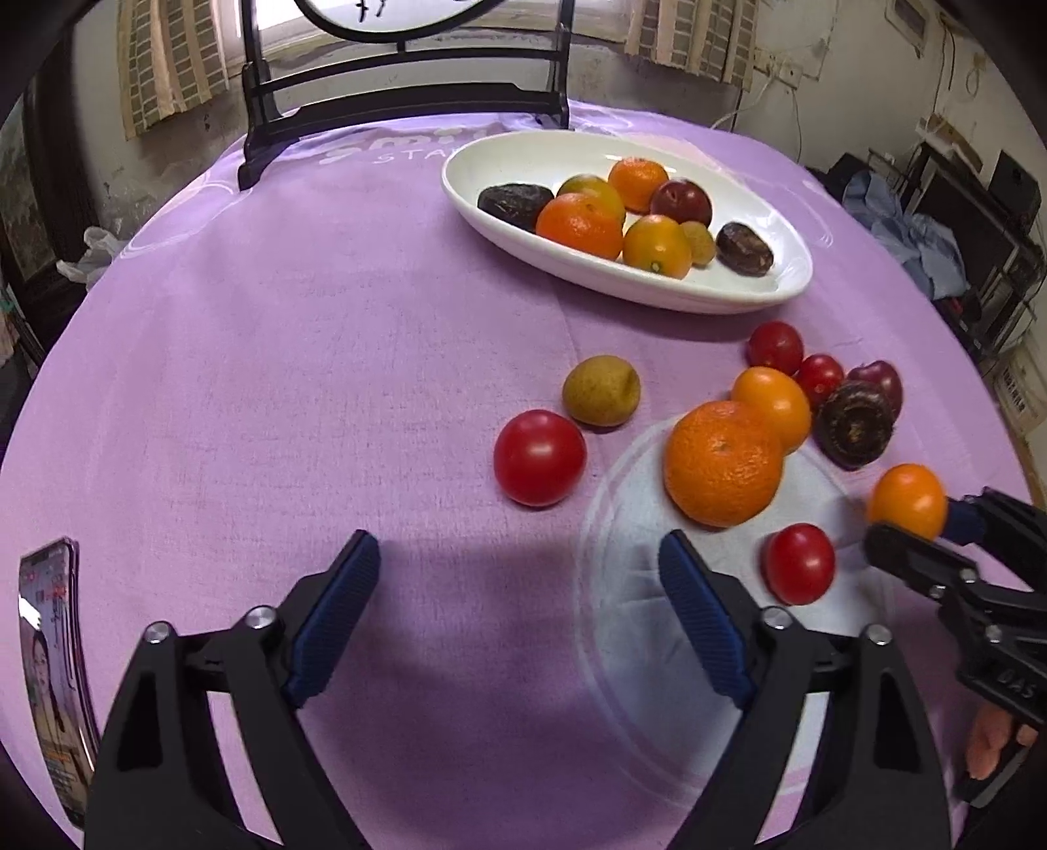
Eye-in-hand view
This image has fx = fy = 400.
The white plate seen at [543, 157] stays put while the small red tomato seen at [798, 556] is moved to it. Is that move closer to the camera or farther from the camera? farther
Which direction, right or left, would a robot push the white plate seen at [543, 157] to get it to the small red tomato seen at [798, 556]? right
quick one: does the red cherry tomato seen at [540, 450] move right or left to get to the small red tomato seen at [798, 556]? right
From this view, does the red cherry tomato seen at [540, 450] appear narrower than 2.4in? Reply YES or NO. YES.
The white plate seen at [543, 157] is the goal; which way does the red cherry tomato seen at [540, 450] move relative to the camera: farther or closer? farther
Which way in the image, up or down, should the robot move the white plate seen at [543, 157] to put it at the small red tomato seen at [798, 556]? down
